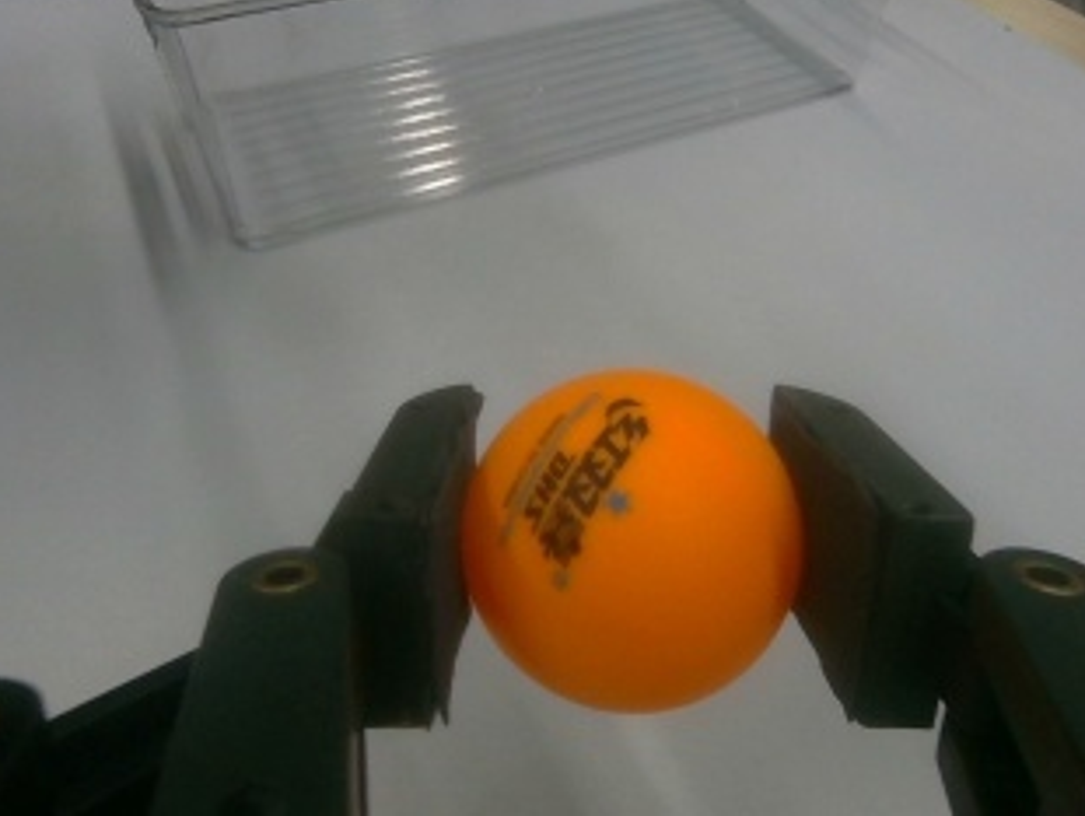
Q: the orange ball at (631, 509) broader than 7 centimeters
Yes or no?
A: No.
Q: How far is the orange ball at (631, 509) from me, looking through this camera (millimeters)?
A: 74 millimeters.
